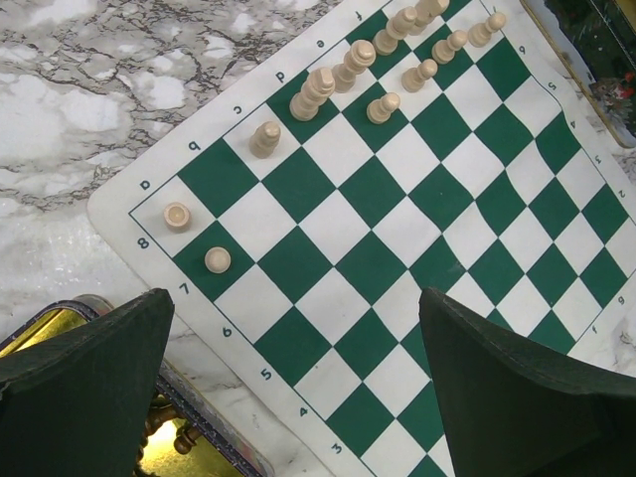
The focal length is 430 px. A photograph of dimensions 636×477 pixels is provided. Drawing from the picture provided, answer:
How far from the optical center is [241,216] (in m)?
0.27

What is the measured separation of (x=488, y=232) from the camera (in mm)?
322

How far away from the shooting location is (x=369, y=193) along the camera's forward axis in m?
0.30

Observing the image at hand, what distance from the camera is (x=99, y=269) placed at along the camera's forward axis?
0.25m

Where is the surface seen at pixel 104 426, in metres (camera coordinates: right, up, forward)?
(-0.050, -0.044, 0.099)

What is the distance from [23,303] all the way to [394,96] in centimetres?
25.4

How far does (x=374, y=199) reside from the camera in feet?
0.98

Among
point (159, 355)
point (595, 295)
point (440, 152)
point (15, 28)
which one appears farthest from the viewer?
point (595, 295)

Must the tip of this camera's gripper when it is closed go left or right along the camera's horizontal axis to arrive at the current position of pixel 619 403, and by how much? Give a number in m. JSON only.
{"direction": "right", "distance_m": 0.046}

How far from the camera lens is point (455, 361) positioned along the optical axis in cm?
11.1

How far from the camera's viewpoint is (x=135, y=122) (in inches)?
10.25

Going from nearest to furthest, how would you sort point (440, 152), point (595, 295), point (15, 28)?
point (15, 28) → point (440, 152) → point (595, 295)

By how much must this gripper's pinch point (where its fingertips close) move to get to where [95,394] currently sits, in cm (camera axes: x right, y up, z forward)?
(-4.1, -1.4, -5.4)

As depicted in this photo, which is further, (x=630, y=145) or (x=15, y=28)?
(x=630, y=145)

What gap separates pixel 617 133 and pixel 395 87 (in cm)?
20.0

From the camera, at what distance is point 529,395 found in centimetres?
7.4

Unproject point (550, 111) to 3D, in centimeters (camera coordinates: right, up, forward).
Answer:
(18.5, 10.1, 34.3)

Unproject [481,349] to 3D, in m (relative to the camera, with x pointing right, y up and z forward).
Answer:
(0.036, -0.024, 0.094)

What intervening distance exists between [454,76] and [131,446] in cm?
31.1

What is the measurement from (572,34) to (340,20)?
181mm

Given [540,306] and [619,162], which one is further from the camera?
[619,162]

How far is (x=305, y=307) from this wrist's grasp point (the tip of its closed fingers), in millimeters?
136

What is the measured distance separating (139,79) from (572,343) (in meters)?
0.37

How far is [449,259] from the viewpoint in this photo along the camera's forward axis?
31.3 centimetres

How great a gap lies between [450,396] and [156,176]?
0.701ft

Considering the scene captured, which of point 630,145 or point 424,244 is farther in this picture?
point 630,145

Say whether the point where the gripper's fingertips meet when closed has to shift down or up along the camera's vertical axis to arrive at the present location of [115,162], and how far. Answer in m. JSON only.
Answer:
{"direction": "up", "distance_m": 0.066}
